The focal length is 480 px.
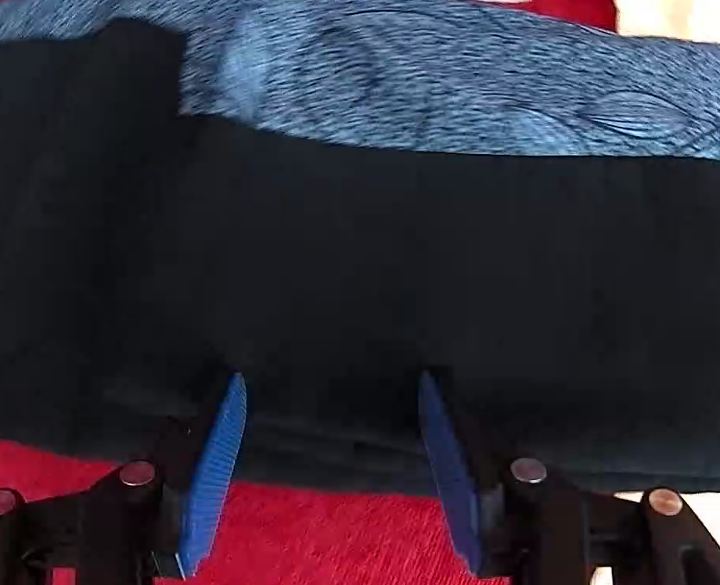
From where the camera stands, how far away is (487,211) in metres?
0.145

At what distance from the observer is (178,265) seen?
5.86 inches

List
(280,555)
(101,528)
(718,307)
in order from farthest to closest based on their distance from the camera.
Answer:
(280,555) > (718,307) > (101,528)

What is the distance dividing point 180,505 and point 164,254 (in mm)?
98

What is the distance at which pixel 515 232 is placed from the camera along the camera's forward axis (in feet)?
0.466

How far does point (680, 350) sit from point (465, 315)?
7.2 centimetres

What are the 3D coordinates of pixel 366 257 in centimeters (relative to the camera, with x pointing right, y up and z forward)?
(0.2, 1.0, 14.5)

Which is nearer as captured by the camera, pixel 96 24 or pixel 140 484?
pixel 140 484

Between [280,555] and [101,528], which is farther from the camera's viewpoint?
[280,555]

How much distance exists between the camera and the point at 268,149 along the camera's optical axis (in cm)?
15.3

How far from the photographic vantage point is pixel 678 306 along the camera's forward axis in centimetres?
12.9

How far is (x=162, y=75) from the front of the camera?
169mm

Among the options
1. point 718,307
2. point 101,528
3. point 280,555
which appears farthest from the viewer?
point 280,555

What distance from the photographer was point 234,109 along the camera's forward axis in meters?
0.156

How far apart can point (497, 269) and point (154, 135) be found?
0.433ft

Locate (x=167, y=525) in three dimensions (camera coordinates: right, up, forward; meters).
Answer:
(-0.031, -0.039, 0.068)

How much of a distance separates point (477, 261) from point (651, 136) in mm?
80

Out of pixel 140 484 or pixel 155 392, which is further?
pixel 155 392

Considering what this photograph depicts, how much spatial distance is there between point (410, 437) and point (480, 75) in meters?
0.121

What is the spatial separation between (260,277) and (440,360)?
0.060 meters

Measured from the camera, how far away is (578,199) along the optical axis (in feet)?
0.466

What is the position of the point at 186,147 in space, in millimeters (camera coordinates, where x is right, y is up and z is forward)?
(-61, 51, 156)

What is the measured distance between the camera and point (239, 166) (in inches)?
5.99
